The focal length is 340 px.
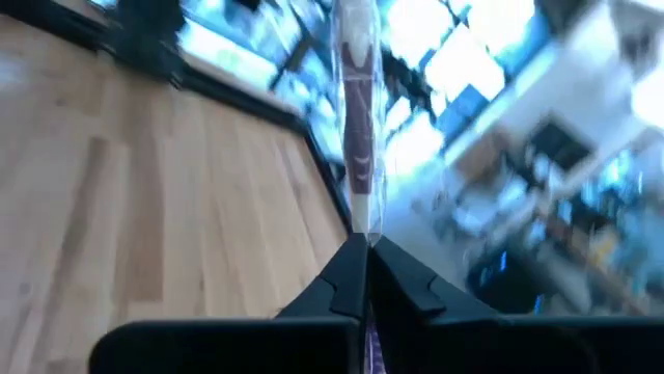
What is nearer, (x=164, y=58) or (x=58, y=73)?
(x=58, y=73)

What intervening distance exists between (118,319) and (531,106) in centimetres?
420.9

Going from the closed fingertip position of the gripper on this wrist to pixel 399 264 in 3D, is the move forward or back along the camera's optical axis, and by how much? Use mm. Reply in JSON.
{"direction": "back", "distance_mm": 29}

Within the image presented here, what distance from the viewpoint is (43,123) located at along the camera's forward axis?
1.266 feet

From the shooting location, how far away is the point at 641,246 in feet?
9.466

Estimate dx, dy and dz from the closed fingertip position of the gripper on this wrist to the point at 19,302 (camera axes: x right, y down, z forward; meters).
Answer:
(-0.258, 0.072, 0.148)

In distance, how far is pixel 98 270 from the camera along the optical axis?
308 mm

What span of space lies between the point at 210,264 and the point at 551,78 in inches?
168.23

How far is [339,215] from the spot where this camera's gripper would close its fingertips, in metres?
0.542

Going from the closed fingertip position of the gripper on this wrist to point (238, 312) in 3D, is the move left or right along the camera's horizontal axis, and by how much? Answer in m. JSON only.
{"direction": "left", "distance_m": 0.121}

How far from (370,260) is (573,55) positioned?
4.546m

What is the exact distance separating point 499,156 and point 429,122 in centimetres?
83.0

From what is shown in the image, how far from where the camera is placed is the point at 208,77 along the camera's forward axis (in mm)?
694

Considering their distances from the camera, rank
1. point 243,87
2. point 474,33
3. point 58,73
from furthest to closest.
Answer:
point 474,33 > point 243,87 > point 58,73

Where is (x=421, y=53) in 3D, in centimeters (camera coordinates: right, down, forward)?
(92.0, -147.3, 372.4)

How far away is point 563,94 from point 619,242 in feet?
5.348

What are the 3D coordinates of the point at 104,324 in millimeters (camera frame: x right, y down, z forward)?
(-198, 117, 280)

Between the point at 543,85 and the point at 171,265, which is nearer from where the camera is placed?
the point at 171,265

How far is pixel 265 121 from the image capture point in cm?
74.2

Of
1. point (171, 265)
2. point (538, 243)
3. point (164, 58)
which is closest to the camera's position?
point (171, 265)

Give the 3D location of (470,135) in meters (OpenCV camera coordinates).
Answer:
(1.461, -0.561, 3.724)

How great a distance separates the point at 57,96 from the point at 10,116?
74 millimetres

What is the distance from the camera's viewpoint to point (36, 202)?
318mm

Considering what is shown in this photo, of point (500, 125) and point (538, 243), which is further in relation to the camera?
point (500, 125)

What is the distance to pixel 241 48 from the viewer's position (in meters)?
3.124

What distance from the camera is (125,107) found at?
49.3 cm

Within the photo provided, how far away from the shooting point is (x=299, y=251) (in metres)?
0.501
